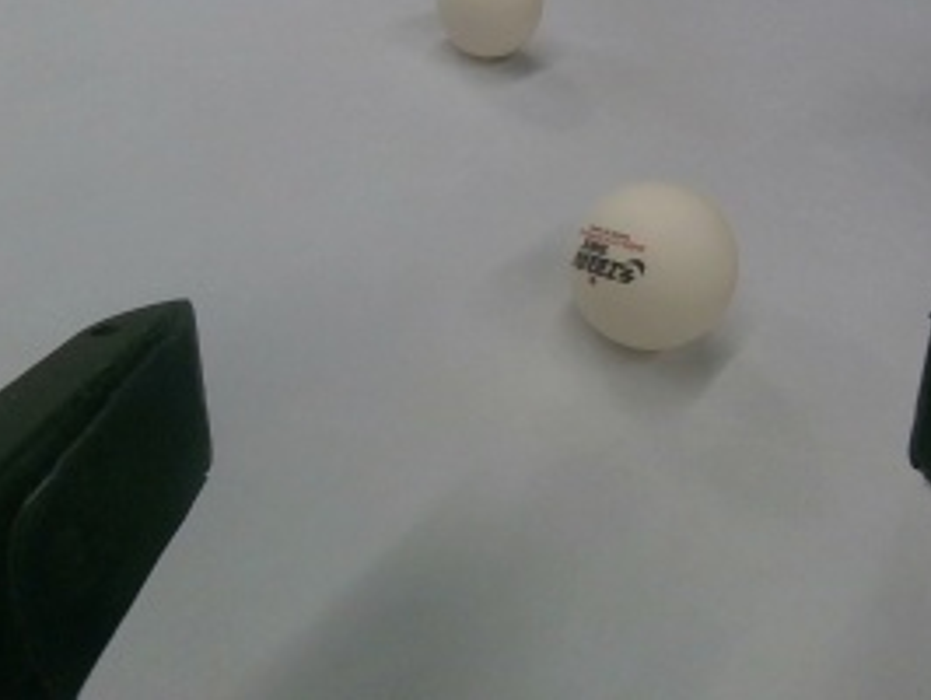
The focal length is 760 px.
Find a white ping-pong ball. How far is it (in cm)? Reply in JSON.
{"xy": [656, 260], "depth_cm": 16.5}
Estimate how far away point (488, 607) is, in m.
0.138
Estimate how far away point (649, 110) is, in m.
0.280
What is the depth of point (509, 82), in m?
0.283
